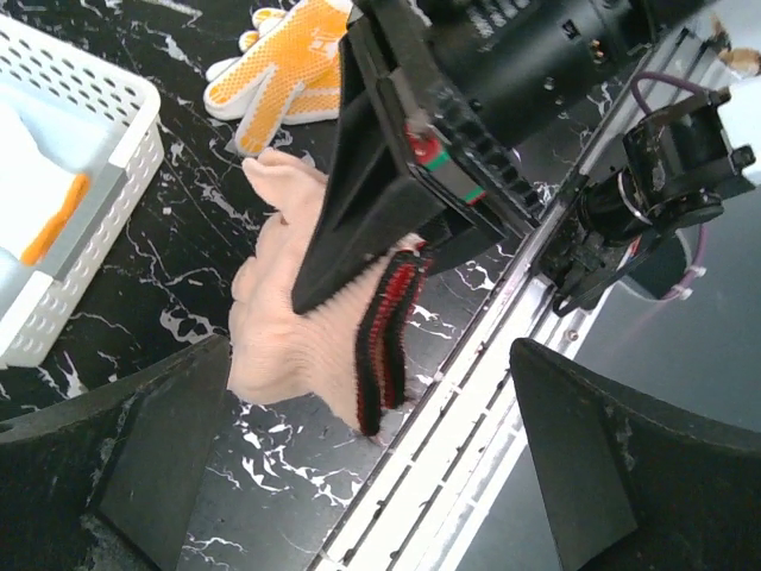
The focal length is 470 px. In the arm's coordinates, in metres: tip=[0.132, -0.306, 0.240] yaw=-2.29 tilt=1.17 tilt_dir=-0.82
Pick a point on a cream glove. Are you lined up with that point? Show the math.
Cream glove: pixel (339, 351)
Where the gripper would land, going straight down: (360, 354)
Offset right in the image ≈ -0.005 m
Offset up in the image ≈ 0.004 m
Image right, in the arm's axes = (cos(yaw), sin(yaw)) = (cos(-2.29), sin(-2.29)) = (-0.659, -0.752)
Image up, in the arm's axes = (-sin(yaw), cos(yaw)) = (0.752, -0.659)
Move = offset right × image right + offset up × image up = -0.005 × (-0.659, -0.752) + 0.004 × (0.752, -0.659) = (0.006, 0.001) m
Target = tip + move = (0.132, -0.306) + (0.006, 0.001) = (0.138, -0.305) m
Distance to move = √(0.006² + 0.001²) = 0.006 m
Lined up (within 0.02 m)? 0.006 < 0.02, so yes
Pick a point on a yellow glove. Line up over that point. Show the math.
Yellow glove: pixel (283, 80)
Where the gripper would land, going straight down: (360, 354)
Offset right in the image ≈ -0.035 m
Offset up in the image ≈ 0.263 m
Image right, in the arm's axes = (cos(yaw), sin(yaw)) = (cos(-2.29), sin(-2.29)) = (-0.659, -0.752)
Image up, in the arm's axes = (-sin(yaw), cos(yaw)) = (0.752, -0.659)
Move = offset right × image right + offset up × image up = -0.035 × (-0.659, -0.752) + 0.263 × (0.752, -0.659) = (0.221, -0.147) m
Target = tip + move = (0.132, -0.306) + (0.221, -0.147) = (0.353, -0.453) m
Distance to move = √(0.221² + (-0.147)²) = 0.265 m
Lined up before moving (within 0.02 m)? 0.265 ≥ 0.02, so no
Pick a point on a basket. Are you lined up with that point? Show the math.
Basket: pixel (88, 112)
Where the gripper would land, going straight down: (360, 354)
Offset right in the image ≈ -0.184 m
Offset up in the image ≈ 0.213 m
Image right, in the arm's axes = (cos(yaw), sin(yaw)) = (cos(-2.29), sin(-2.29)) = (-0.659, -0.752)
Image up, in the arm's axes = (-sin(yaw), cos(yaw)) = (0.752, -0.659)
Move = offset right × image right + offset up × image up = -0.184 × (-0.659, -0.752) + 0.213 × (0.752, -0.659) = (0.281, -0.002) m
Target = tip + move = (0.132, -0.306) + (0.281, -0.002) = (0.413, -0.308) m
Distance to move = √(0.281² + (-0.002)²) = 0.281 m
Lined up (within 0.02 m)? 0.281 ≥ 0.02, so no
